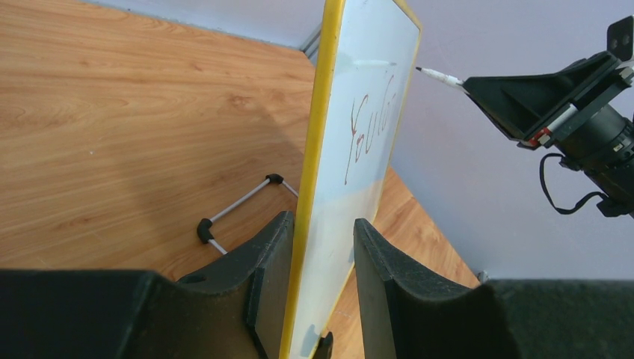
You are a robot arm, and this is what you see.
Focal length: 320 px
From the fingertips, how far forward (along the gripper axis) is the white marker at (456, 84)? Approximately 21.5 cm.
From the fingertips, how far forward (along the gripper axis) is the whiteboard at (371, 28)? Approximately 7.8 cm.
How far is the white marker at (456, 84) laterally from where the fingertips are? Probably 13.6 cm right.
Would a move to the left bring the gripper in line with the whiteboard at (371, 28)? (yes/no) No.
